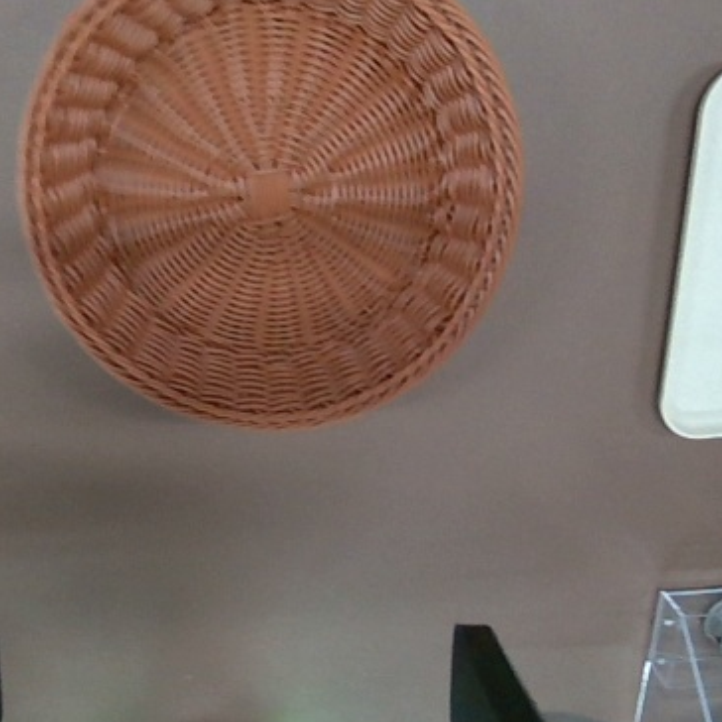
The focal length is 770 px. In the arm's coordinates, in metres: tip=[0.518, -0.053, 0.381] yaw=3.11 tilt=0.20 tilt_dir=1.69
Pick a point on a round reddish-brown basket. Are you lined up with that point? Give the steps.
Round reddish-brown basket: at (272, 145)
Where the gripper would land: (249, 268)
Offset right in the image ≈ 0.017 m
Offset up in the image ≈ 0.078 m
Image right, in the arm's axes = (cos(yaw), sin(yaw)) = (cos(3.11), sin(3.11)) = (-1.000, 0.032)
Image up, in the arm's axes = (-sin(yaw), cos(yaw)) = (-0.032, -1.000)
Move = offset right * image right + offset up * image up = 0.017 * (-1.000, 0.032) + 0.078 * (-0.032, -1.000) = (-0.019, -0.077) m
Target = tip + move = (0.518, -0.053) + (-0.019, -0.077) = (0.499, -0.130) m
Length of the move = sqrt((-0.019)^2 + (-0.077)^2) = 0.079 m
Lined up (within 0.02 m)? 0.079 >= 0.02, so no
